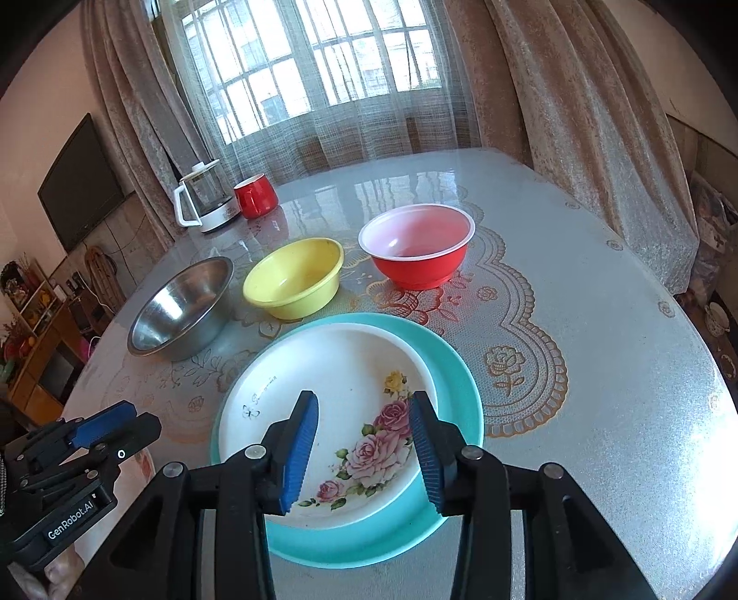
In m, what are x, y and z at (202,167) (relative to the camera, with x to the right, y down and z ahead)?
(-0.390, -0.375, 0.533)

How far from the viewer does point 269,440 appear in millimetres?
85

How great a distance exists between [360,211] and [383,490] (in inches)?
16.64

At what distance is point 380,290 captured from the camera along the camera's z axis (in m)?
0.292

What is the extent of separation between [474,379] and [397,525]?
115 mm

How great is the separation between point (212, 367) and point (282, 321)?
93mm

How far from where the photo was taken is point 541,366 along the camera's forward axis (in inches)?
7.21

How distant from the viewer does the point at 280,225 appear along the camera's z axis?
50.2 centimetres

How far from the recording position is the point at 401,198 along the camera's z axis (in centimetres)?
45.7

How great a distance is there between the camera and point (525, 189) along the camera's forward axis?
1.320 ft

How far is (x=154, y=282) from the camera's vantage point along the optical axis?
1.714ft

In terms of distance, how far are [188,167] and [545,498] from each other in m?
1.257

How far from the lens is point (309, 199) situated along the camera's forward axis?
1.888 ft

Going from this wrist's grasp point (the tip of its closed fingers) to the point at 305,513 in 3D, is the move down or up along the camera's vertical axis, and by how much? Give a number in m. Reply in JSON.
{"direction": "down", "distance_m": 0.075}

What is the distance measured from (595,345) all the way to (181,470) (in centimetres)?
27.5

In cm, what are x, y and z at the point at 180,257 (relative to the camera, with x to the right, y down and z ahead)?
(-44.7, -15.7, 57.4)

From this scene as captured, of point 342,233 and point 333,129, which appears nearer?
point 342,233

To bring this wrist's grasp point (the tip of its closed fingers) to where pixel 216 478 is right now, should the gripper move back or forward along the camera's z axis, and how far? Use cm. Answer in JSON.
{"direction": "back", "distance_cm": 6.1}

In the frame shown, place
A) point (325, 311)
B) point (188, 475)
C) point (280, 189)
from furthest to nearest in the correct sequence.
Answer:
point (280, 189)
point (325, 311)
point (188, 475)

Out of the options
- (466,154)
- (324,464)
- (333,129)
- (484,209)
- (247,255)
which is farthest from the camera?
(333,129)

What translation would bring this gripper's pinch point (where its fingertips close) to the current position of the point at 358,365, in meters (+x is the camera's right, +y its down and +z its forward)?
(-0.005, -0.004, 0.085)

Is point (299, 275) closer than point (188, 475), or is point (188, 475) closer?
point (188, 475)

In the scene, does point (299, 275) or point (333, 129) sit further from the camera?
point (333, 129)

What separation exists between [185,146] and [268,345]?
107.4 cm

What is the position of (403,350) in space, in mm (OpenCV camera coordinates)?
(27, 19, 190)

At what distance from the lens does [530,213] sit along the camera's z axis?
13.35 inches

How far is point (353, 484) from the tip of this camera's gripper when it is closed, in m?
0.066
